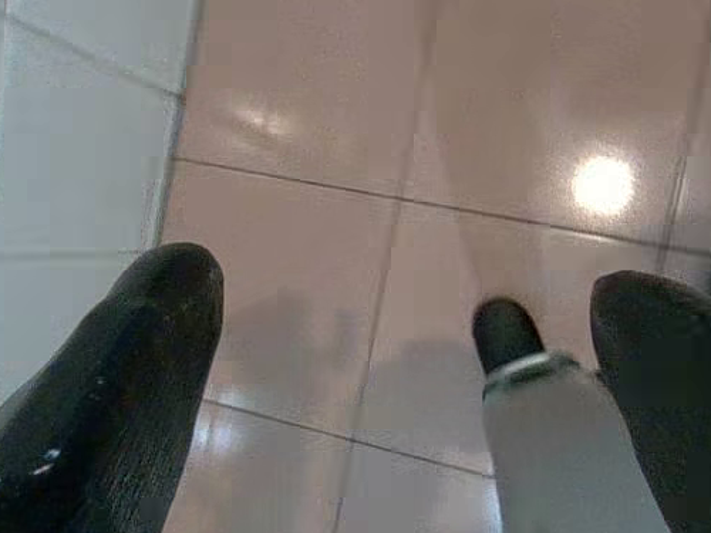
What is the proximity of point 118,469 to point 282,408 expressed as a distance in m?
0.68

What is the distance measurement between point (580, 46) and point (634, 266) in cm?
24.6

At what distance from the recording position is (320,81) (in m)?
0.69

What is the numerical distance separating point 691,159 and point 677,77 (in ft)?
0.29

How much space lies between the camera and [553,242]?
0.63m

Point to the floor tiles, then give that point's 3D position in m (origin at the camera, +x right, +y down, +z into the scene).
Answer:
(327, 90), at (-0.033, -0.210, 0.685)

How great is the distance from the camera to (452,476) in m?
0.68

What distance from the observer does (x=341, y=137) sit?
68.5cm

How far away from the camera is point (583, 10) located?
611 millimetres

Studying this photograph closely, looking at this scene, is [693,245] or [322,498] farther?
[322,498]

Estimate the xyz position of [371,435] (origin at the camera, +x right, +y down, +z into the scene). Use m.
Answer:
(0.020, 0.202, 0.700)

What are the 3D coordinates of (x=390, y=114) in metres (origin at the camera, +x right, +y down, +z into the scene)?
(0.040, -0.177, 0.669)

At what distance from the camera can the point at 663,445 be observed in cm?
8.2

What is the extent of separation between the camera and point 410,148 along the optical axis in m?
0.67

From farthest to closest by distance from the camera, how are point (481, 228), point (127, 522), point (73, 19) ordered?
point (481, 228) > point (73, 19) > point (127, 522)

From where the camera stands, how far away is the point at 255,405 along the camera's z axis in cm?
73.2

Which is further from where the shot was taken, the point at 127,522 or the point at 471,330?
the point at 471,330

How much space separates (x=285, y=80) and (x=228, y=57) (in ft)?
0.27
